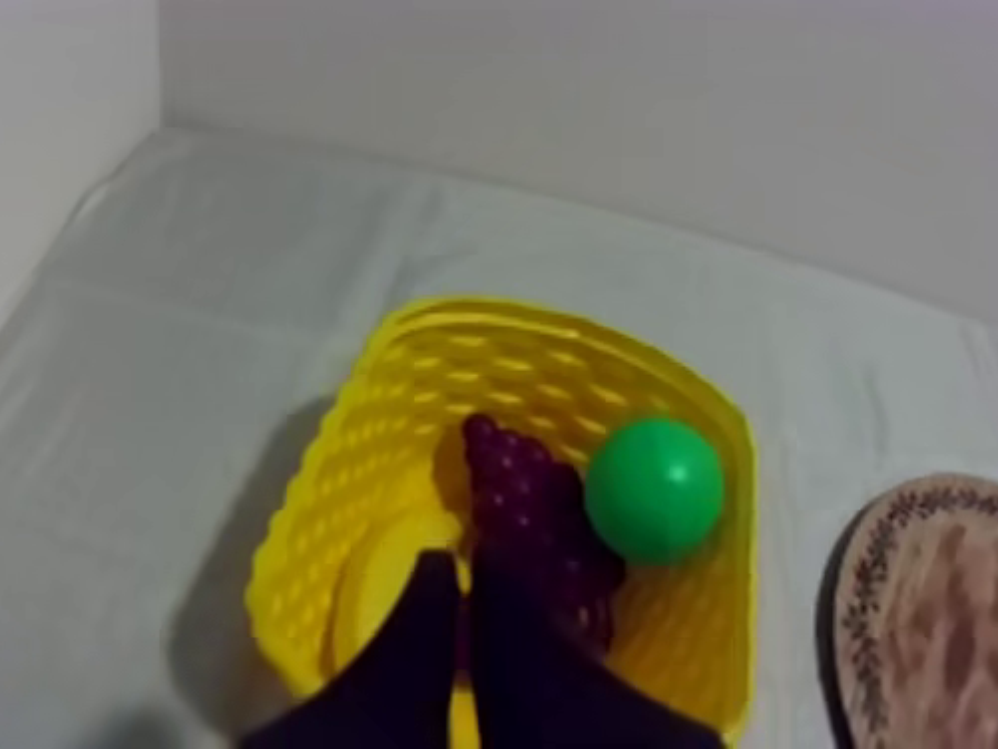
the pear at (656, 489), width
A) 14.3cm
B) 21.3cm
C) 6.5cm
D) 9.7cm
C) 6.5cm
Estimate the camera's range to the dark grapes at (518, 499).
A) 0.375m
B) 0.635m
A) 0.375m
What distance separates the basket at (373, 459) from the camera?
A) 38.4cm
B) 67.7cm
A) 38.4cm
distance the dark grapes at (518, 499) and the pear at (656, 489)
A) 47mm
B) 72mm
B) 72mm
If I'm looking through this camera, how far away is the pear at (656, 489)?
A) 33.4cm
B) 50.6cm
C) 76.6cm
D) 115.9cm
A) 33.4cm
